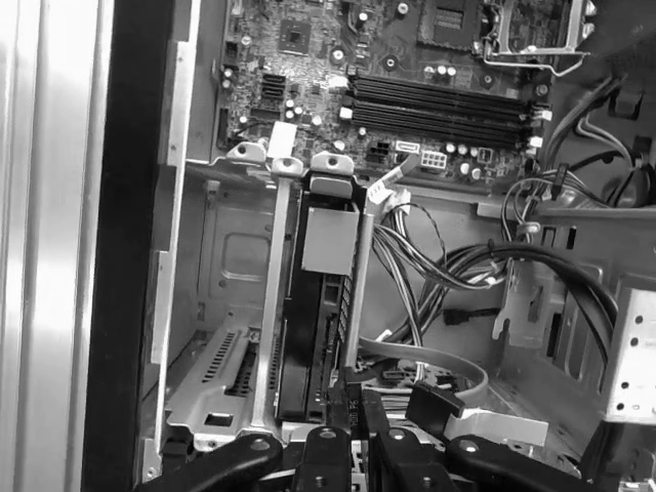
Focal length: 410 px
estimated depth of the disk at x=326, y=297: 7 inches
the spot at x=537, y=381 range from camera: 11 inches
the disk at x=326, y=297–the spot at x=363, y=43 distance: 8 inches
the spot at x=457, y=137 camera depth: 12 inches
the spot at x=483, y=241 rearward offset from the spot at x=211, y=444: 6 inches
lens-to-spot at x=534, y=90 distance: 12 inches
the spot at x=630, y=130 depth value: 13 inches
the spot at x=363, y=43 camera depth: 12 inches
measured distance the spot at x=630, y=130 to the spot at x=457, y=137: 6 inches
